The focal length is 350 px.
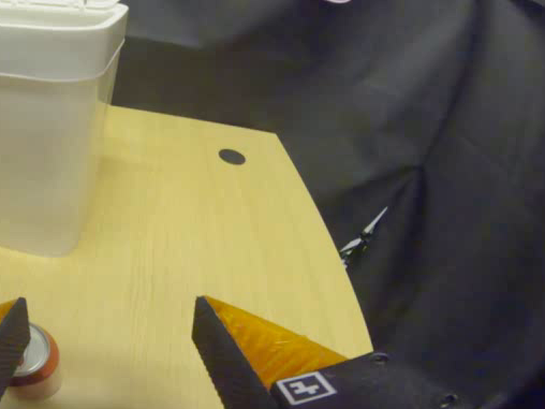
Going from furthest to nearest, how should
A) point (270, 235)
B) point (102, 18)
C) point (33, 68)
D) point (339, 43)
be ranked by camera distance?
1. point (339, 43)
2. point (270, 235)
3. point (102, 18)
4. point (33, 68)

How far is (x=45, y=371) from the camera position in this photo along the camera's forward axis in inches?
6.69

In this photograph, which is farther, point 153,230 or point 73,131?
point 153,230

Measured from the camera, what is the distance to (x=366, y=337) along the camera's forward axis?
0.436m

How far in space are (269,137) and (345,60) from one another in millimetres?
273

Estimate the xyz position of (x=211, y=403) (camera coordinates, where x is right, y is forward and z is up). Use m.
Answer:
(-0.031, 0.288, -0.224)

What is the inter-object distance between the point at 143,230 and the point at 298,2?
1.830 ft

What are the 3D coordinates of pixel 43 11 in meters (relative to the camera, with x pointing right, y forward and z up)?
(-0.238, 0.265, 0.253)

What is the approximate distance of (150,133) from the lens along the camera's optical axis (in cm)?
61.8

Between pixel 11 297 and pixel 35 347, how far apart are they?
0.482 feet

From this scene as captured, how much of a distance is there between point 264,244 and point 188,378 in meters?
0.247

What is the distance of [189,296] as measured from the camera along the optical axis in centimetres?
37.8

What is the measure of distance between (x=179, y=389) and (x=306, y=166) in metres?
0.661

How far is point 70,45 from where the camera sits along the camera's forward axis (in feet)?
0.589

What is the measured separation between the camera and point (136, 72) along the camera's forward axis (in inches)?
23.91

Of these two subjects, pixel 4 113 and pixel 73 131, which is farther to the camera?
pixel 73 131

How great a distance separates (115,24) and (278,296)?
1.283ft

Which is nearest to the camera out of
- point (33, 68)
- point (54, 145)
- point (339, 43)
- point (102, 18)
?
point (33, 68)

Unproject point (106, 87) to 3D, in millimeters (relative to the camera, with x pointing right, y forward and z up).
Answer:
(-157, 288, 131)

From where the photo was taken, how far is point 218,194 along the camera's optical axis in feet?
1.800

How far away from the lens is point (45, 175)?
0.252 metres

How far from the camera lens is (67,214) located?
0.977ft

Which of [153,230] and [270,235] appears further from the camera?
[270,235]
